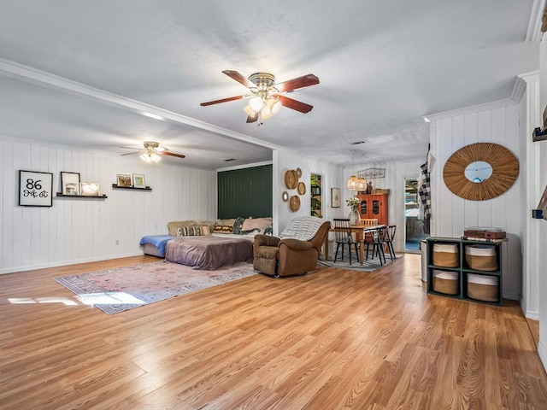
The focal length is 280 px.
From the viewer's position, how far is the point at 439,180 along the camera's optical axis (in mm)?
3914

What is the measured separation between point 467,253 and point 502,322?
852 mm

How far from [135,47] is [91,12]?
417mm

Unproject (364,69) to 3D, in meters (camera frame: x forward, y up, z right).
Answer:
(2.69, 1.31, 0.88)

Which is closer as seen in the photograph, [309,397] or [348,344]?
[309,397]

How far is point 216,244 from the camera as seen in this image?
5434 mm

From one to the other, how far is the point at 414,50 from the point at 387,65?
272 mm

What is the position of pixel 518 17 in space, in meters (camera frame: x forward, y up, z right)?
(1.98, 1.33, 1.74)

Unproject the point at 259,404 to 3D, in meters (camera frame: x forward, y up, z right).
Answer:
(1.59, -1.14, -0.08)

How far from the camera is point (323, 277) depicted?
4598mm

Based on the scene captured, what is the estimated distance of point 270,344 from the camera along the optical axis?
231 cm

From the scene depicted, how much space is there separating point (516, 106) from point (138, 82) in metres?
4.42

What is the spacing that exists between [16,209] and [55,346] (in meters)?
4.34

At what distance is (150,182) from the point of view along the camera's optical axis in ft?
24.2

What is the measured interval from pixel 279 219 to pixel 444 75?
3.87 m

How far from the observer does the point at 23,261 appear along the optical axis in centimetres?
524

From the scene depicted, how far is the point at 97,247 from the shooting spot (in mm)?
6262

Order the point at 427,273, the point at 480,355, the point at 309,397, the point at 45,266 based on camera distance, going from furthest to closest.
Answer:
1. the point at 45,266
2. the point at 427,273
3. the point at 480,355
4. the point at 309,397

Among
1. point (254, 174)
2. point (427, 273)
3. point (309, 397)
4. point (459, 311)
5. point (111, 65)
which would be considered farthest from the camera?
point (254, 174)

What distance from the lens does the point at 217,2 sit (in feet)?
5.93

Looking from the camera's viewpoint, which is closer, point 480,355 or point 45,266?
point 480,355

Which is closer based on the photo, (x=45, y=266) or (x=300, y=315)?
(x=300, y=315)

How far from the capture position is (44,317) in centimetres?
292
